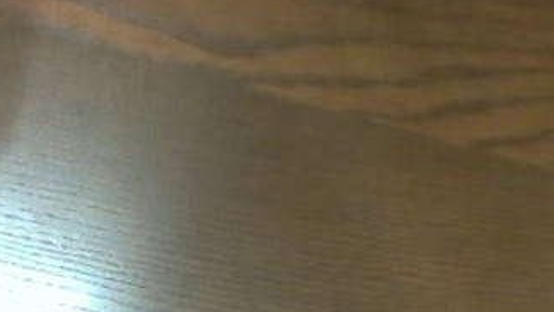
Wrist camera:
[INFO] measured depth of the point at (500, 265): 361 mm
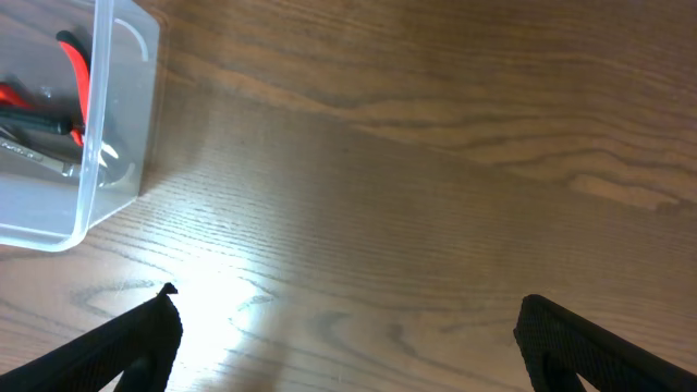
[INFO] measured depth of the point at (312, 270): 347 mm
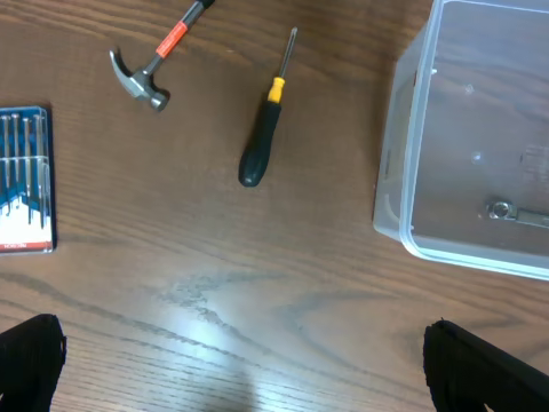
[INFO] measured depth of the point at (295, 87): 340 mm
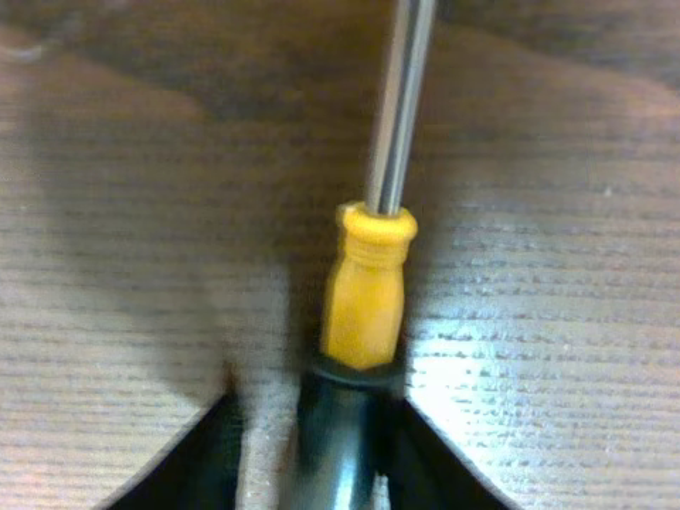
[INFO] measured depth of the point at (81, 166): 70 mm
